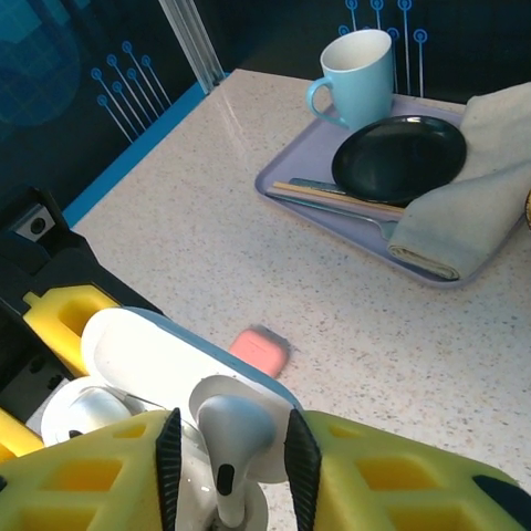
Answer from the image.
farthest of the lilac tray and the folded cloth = The lilac tray
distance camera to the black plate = 0.517 m
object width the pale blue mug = 0.091 m
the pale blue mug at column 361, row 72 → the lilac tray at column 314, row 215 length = 0.172 m
